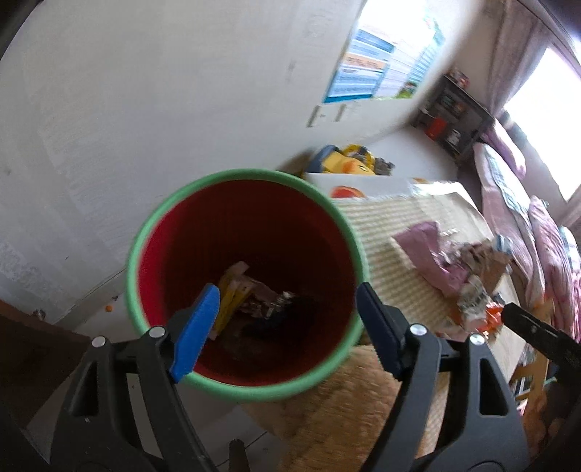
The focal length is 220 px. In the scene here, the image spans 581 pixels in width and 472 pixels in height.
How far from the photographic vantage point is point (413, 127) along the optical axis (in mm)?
1928

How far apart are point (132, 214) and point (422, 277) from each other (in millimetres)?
564

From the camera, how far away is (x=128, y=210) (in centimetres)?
38.6

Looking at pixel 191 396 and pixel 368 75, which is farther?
pixel 368 75

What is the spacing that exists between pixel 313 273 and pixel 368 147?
1283mm

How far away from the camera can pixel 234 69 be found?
0.328m

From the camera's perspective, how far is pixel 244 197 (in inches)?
11.09

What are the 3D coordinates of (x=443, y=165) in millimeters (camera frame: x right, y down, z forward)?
(1469, -596, 1681)

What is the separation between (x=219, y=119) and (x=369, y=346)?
1.515ft

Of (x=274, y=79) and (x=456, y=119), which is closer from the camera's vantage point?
(x=274, y=79)

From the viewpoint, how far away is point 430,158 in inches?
63.97

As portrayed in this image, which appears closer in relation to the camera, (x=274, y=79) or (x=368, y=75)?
(x=274, y=79)

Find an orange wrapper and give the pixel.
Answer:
[490, 318]

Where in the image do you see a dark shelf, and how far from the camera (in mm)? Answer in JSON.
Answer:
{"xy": [454, 113], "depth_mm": 1710}

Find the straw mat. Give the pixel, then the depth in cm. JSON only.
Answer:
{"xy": [378, 225], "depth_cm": 31.0}

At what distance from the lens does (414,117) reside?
71.50 inches

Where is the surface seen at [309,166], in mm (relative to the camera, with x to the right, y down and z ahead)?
(76, -225, 798)

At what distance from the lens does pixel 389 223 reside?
31.9 cm

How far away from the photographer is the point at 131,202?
1.249ft

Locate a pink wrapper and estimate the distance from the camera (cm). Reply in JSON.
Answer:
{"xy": [432, 254], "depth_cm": 26.1}

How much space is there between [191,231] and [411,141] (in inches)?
79.94
